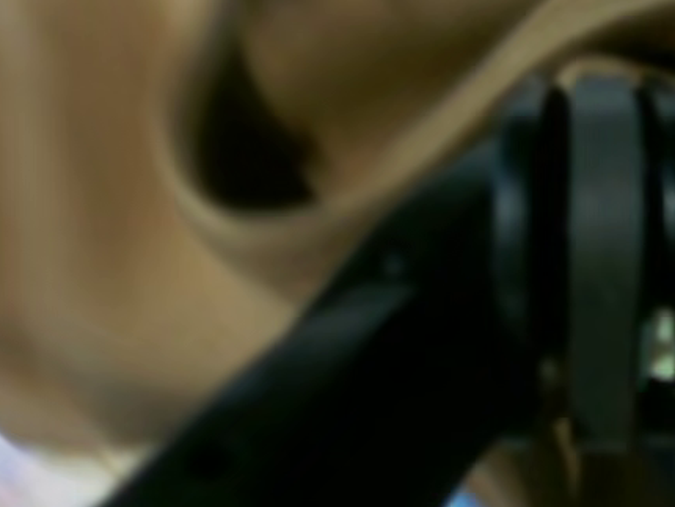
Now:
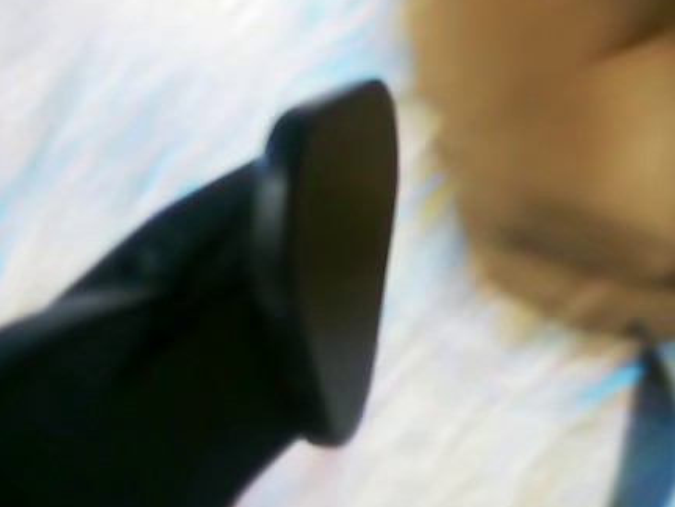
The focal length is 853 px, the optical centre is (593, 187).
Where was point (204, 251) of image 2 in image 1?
on the gripper
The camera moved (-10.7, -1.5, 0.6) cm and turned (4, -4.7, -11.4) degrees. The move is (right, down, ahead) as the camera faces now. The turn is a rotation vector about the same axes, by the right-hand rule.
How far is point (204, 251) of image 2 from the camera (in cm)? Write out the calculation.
In image 1: it moves with the camera, so can't triangulate
Estimated depth ≈ 7.9 cm
